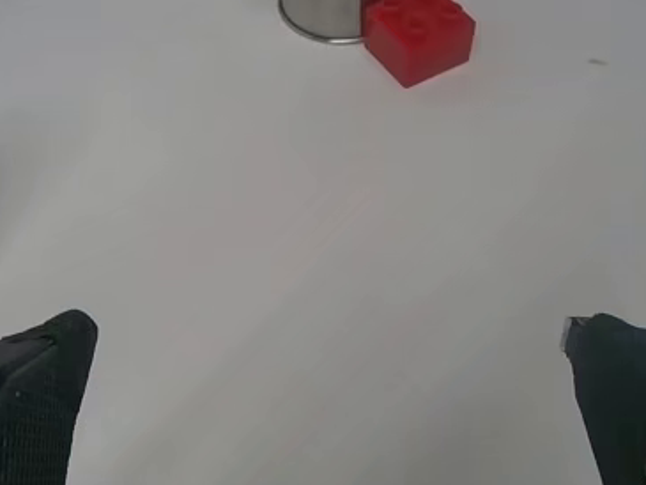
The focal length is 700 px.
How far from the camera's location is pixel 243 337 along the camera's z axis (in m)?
0.223

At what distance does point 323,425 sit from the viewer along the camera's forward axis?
0.204 metres

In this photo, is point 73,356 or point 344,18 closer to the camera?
point 73,356

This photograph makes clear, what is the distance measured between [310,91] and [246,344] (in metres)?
0.114

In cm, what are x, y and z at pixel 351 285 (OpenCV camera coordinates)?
(0.9, 1.4, 23.2)

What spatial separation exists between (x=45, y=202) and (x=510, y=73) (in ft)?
0.615

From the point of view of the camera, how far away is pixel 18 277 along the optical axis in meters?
0.239

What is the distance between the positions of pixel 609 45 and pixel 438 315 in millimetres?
146

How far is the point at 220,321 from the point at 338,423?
0.052 meters

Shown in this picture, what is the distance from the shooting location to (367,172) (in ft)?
0.853

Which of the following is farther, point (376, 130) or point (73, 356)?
point (376, 130)

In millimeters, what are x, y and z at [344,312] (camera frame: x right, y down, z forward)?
(7, 23, 226)

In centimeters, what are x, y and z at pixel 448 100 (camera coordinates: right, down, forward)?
(4.8, -5.5, 27.9)

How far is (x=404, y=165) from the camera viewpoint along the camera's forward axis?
261 mm

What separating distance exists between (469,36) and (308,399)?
0.527 ft

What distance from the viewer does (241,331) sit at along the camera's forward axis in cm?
22.4

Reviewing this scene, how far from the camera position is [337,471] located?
0.642 ft

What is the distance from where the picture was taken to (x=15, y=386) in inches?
2.80

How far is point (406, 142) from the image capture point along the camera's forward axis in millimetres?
268

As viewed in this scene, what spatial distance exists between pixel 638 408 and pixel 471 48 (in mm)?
237

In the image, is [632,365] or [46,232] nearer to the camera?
[632,365]
